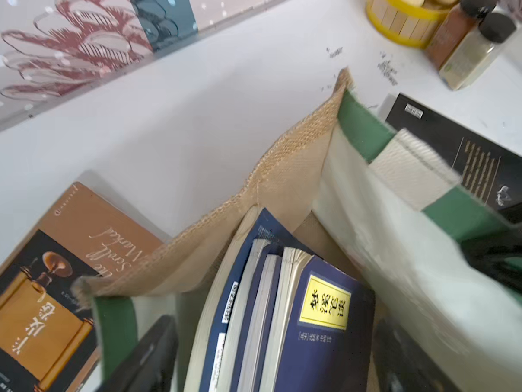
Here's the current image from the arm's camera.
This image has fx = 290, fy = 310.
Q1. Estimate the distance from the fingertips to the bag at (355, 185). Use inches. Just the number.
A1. 5

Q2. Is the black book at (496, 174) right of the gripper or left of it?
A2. right

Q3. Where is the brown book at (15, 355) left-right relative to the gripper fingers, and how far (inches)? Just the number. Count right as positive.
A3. -11

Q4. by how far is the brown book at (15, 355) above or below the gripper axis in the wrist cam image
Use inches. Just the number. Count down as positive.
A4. 8

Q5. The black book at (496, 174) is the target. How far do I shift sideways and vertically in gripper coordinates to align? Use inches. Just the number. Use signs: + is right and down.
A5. (12, 4)

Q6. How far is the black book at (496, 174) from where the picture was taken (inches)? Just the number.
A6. 16

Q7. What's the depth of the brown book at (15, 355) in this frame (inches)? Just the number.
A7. 12

